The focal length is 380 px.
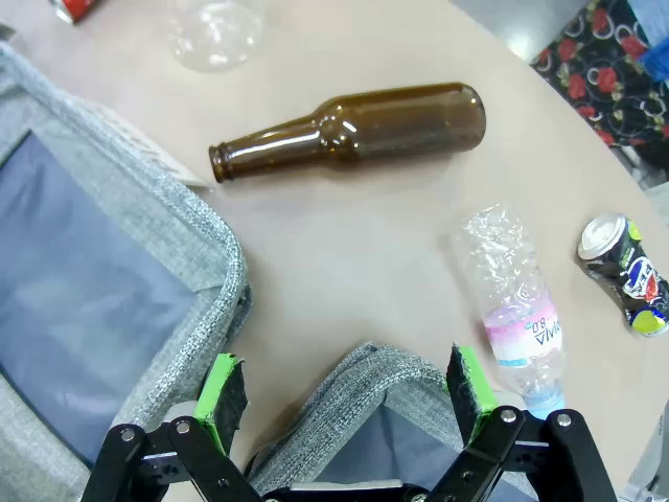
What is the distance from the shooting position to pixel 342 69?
287mm

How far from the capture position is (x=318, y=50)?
28.6cm

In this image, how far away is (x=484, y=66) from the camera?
0.31m

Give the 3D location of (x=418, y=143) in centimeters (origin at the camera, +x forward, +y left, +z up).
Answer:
(24.3, -5.6, 7.7)

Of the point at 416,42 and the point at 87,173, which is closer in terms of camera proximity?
the point at 87,173

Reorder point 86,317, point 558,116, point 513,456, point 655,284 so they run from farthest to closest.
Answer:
1. point 558,116
2. point 655,284
3. point 86,317
4. point 513,456

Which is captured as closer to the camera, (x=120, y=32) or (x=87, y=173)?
(x=87, y=173)

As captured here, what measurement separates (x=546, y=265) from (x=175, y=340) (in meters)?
0.30

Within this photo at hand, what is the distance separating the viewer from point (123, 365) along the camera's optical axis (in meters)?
0.23

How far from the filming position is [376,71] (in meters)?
0.29

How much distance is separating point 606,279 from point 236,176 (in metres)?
0.32

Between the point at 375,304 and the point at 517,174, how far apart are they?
0.17 m

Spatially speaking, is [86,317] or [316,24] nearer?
[86,317]

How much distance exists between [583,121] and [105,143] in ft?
1.40

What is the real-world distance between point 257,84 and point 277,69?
2.1 centimetres

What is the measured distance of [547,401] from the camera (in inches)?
9.57

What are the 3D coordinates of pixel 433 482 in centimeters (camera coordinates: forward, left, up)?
(24.7, -7.4, -16.9)

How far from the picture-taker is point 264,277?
0.26 metres

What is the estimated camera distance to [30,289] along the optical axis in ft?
0.73

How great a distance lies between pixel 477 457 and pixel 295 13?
1.140ft

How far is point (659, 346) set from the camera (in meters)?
0.31

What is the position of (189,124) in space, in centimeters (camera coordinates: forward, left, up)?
(26.3, 11.1, 10.2)

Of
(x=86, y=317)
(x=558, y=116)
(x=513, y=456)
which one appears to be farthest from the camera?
(x=558, y=116)
